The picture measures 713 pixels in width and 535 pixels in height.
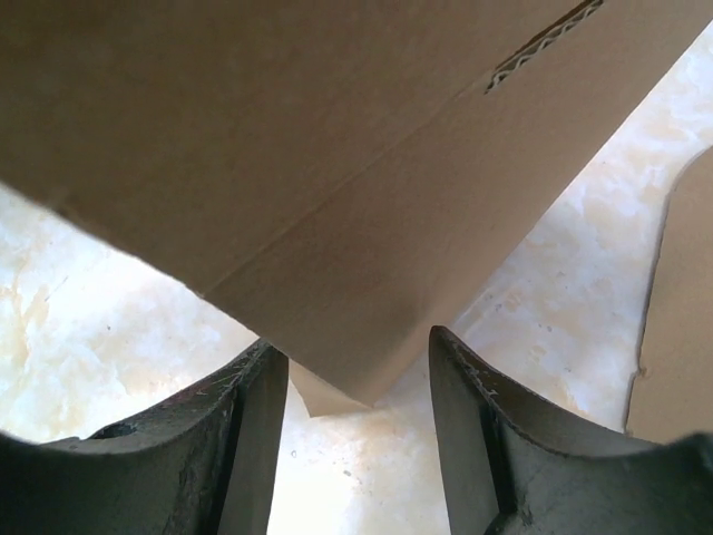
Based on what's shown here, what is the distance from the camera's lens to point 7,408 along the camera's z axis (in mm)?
275

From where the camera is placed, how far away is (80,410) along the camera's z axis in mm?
268

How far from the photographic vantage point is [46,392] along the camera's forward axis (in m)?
0.275

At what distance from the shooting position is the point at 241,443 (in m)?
0.092

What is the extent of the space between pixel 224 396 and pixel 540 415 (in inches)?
2.27

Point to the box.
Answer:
(345, 279)

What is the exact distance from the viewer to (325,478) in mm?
234

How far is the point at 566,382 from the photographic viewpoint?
0.235 metres

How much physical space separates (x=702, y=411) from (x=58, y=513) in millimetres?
261

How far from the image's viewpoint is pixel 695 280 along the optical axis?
24.2 cm

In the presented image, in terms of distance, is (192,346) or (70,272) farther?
(70,272)

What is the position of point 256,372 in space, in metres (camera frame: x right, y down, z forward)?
(-0.022, 0.023, 0.106)

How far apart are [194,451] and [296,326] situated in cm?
3.8

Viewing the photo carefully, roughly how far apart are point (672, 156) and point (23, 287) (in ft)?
1.323

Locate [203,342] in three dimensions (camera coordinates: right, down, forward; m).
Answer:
(-0.086, 0.042, 0.273)

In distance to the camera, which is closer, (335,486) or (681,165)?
(335,486)

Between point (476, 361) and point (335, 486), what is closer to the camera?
point (476, 361)

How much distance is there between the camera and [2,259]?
0.318 metres
